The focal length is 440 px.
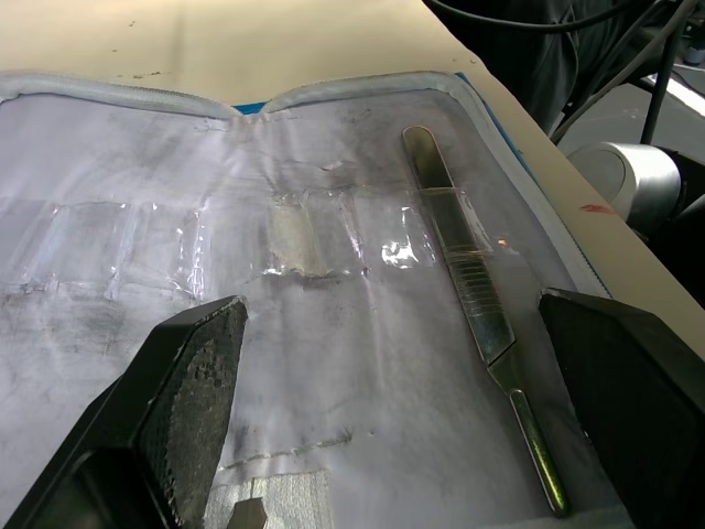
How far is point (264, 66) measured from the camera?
0.18m

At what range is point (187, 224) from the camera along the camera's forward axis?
0.12 metres

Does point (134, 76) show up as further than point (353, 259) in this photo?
Yes

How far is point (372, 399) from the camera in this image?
0.09 meters

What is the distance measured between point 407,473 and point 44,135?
14.8 cm

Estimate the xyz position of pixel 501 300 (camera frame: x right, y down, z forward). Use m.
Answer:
(0.036, 0.009, 0.103)

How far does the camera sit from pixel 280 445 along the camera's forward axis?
0.277 ft

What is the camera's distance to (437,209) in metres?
0.12

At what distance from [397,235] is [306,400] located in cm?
5.0

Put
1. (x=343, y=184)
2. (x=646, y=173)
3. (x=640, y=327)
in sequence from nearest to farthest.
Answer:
(x=640, y=327) < (x=343, y=184) < (x=646, y=173)

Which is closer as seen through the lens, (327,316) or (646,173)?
(327,316)

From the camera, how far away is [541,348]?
95 mm

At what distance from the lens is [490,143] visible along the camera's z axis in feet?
0.46

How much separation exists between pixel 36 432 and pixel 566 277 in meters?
0.12

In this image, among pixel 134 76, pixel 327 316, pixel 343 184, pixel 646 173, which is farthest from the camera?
pixel 646 173

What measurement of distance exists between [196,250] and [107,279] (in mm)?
22

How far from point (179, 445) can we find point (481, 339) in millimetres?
65

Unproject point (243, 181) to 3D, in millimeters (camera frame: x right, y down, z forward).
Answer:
(-33, -25, 132)

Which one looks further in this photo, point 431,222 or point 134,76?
point 134,76

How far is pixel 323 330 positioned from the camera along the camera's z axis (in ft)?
0.33

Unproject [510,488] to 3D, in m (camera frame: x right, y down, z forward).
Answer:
(0.029, 0.041, 0.077)

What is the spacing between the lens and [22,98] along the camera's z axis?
0.15m

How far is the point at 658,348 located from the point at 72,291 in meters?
0.12
